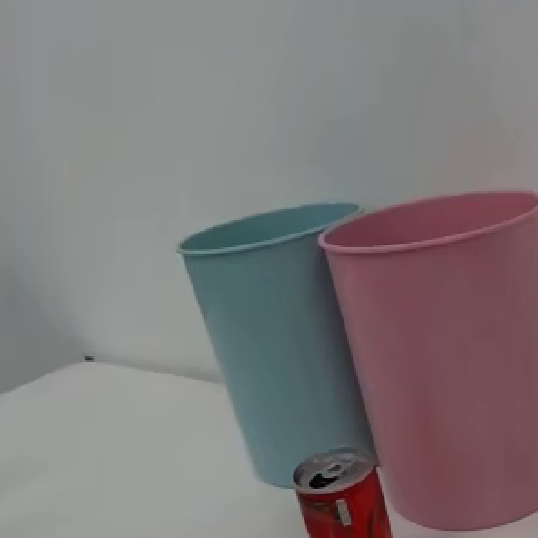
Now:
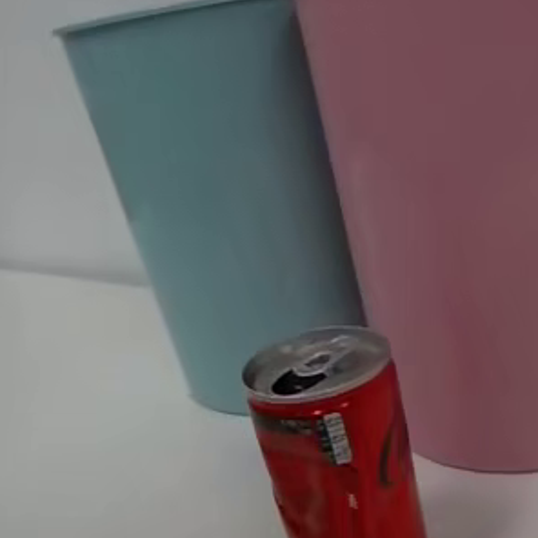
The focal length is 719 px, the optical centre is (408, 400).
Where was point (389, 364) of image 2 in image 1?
[373, 470]
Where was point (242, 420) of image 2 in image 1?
[286, 491]
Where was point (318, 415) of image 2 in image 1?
[333, 500]
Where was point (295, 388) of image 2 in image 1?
[321, 483]
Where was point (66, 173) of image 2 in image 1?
[154, 295]
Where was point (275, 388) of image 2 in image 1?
[310, 483]
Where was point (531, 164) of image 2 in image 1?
[458, 351]
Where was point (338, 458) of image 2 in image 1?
[344, 523]
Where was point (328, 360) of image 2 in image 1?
[339, 468]
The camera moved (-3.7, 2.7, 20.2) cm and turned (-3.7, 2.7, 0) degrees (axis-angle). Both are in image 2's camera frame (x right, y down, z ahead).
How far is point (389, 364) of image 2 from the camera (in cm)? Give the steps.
Same point in image 1: (373, 470)
Lens distortion: small
Corrected for the turn = (373, 470) rotated by (3.7, -2.7, 0) degrees = (339, 424)
Shift in y = 424 − 364 = 60 px
Pixels from centre = 424 − 400 = 24 px
Depth = (focal length × move down − pixels from centre × move ahead) ÷ shift = (719 × 2.7 − 24 × 20.2) ÷ 60 = (1941.3 − 484.8) ÷ 60 = 1456.5 ÷ 60 = 24.3 cm
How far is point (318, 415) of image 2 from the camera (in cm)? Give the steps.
Same point in image 1: (333, 500)
Lens distortion: small
Corrected for the turn = (333, 500) rotated by (3.7, -2.7, 0) degrees = (299, 453)
Shift in y = 453 − 415 = 38 px
Pixels from centre = 453 − 400 = 53 px
Depth = (focal length × move down − pixels from centre × move ahead) ÷ shift = (719 × 2.7 − 53 × 20.2) ÷ 38 = (1941.3 − 1070.6) ÷ 38 = 870.7 ÷ 38 = 22.9 cm
